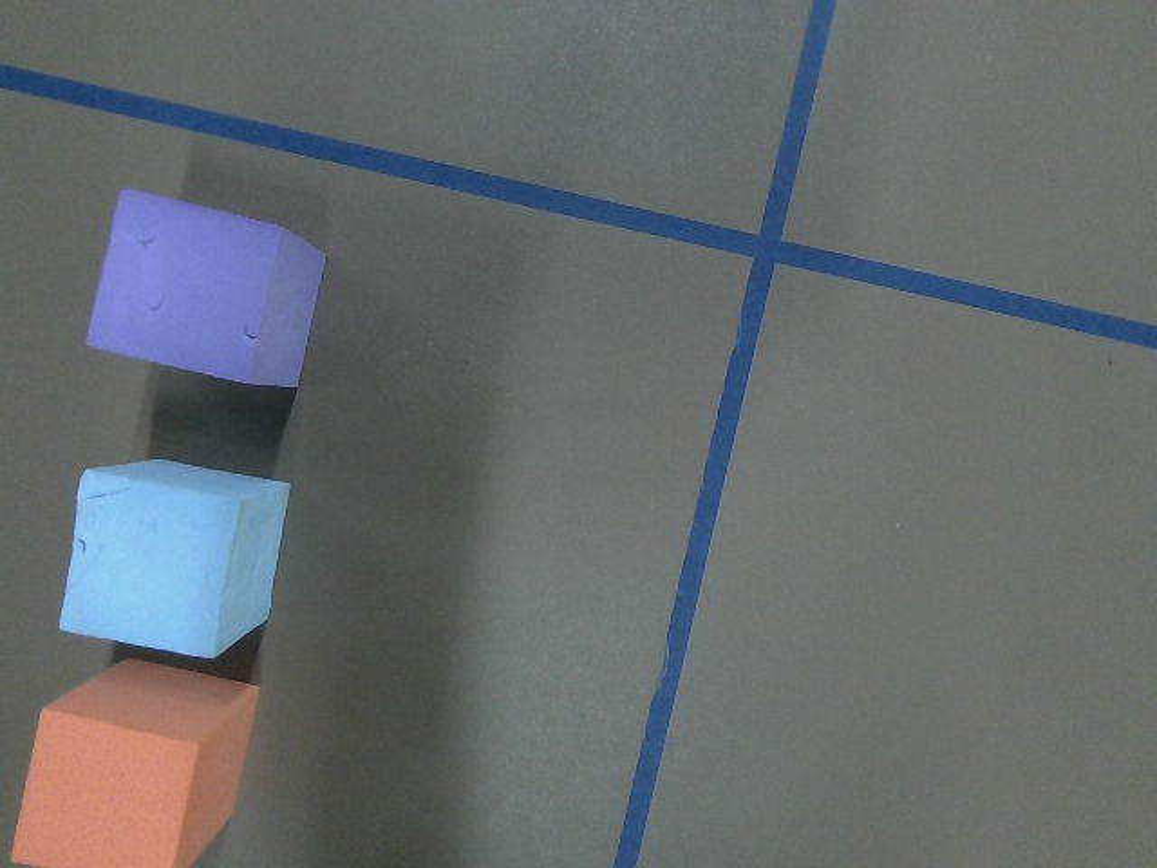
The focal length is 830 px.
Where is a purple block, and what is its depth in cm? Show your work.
Pixel: (206, 290)
Edges: (189, 370), (227, 212)
Apparent span = √((227 − 189)² + (370 − 212)²) = 163 px
Real span ≈ 6.0 cm
Distance from the camera = focal length × real span / apparent span = 830 × 6.0 / 163 = 30.6 cm
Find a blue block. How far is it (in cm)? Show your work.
Pixel: (178, 541)
Edges: (74, 541), (274, 573)
Apparent span = √((274 − 74)² + (573 − 541)²) = 203 px
Real span ≈ 7.9 cm
Distance from the camera = focal length × real span / apparent span = 830 × 7.9 / 203 = 32.3 cm
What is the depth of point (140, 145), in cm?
36.4
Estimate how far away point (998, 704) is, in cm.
38.4
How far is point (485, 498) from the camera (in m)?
0.375
